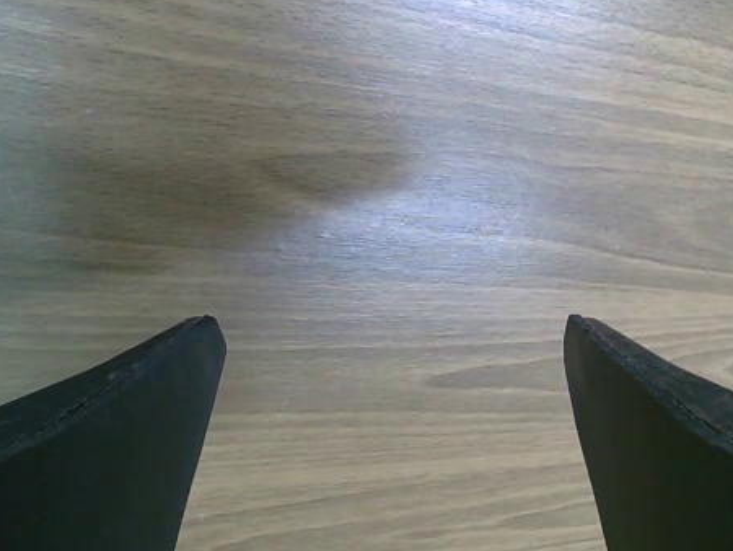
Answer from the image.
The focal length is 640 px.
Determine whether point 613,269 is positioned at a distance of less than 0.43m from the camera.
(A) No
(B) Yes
B
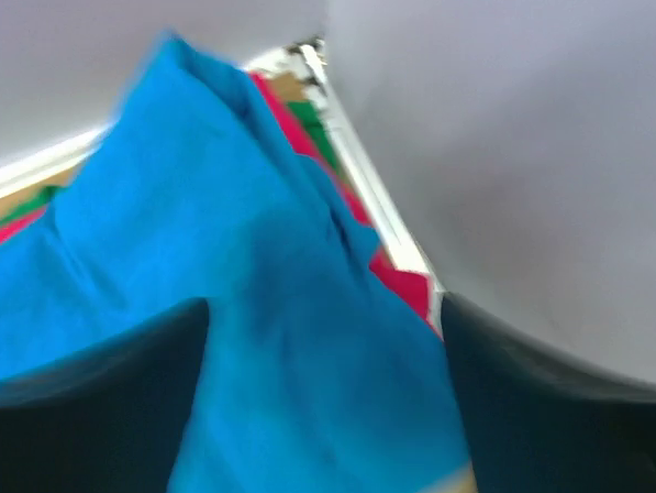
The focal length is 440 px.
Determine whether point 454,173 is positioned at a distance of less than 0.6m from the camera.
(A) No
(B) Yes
B
